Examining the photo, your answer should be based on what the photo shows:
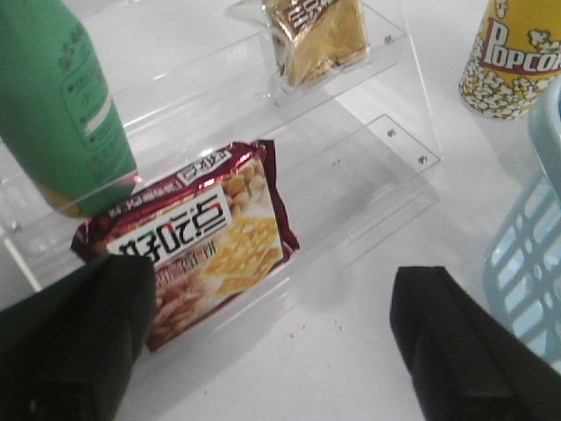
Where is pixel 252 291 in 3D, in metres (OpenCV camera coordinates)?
(-0.024, 0.087, 0.371)

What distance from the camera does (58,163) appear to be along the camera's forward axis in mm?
251

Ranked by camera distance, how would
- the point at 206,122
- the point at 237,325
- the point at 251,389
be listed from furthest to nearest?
the point at 206,122 → the point at 237,325 → the point at 251,389

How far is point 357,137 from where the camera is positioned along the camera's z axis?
485 mm

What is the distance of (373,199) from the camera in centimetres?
43.5

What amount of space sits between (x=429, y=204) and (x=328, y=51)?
0.613 ft

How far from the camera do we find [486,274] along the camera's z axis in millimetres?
379

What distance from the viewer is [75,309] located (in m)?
0.09

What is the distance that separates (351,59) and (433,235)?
183 millimetres

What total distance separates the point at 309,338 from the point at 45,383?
305 millimetres

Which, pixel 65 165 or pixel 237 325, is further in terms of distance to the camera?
pixel 237 325

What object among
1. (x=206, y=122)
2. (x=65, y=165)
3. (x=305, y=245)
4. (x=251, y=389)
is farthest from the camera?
(x=206, y=122)

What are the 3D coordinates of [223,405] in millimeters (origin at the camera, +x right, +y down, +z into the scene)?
(-42, 159, 321)

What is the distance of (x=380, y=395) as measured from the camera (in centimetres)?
32.9

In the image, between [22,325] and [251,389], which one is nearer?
[22,325]

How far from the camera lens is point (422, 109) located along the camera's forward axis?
514mm

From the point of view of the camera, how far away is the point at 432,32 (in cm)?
60.0

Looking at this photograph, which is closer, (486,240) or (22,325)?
(22,325)

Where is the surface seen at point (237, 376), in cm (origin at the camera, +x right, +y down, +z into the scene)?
(-3.3, 14.3, 33.3)

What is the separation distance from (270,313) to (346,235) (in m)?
0.10

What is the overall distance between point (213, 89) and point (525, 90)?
0.35 m

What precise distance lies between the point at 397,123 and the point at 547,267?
254mm

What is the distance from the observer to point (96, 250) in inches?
10.18
